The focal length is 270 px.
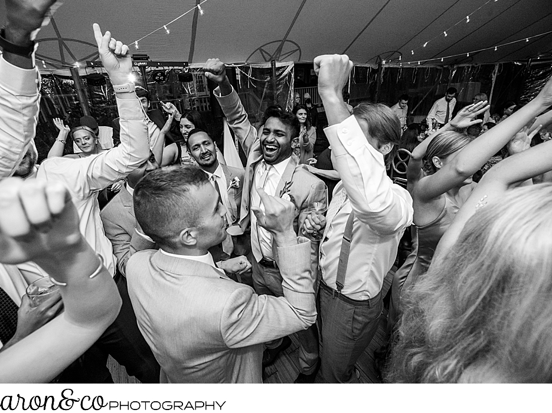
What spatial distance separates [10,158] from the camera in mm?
683

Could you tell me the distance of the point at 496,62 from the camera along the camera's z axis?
3.10ft

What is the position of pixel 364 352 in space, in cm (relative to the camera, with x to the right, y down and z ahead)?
(45, 74, 140)

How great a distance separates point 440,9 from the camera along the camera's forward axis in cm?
80

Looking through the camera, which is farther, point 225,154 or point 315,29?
point 225,154

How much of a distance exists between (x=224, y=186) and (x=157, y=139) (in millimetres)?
305

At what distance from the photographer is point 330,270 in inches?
39.9

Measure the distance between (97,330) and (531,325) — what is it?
0.89 m

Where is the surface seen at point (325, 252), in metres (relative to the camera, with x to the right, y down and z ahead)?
(0.18, 0.17, 1.02)

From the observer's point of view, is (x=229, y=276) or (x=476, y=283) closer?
(x=476, y=283)

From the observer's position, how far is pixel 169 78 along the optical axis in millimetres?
876

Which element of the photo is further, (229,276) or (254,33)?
(229,276)

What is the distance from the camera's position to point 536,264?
0.50 m

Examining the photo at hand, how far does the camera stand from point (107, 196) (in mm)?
927

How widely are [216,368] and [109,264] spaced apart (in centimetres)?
47

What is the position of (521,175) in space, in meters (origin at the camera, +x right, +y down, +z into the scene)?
(0.66, -0.08, 0.74)

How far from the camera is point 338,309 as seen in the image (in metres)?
1.00

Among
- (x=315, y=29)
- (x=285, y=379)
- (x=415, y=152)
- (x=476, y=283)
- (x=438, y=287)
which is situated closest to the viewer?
(x=476, y=283)

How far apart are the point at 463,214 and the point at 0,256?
3.71ft

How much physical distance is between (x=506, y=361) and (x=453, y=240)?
33 centimetres

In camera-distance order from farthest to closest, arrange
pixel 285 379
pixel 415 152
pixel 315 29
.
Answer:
pixel 285 379
pixel 415 152
pixel 315 29

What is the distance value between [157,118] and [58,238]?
21.9 inches

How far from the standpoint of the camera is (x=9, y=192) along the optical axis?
53 centimetres
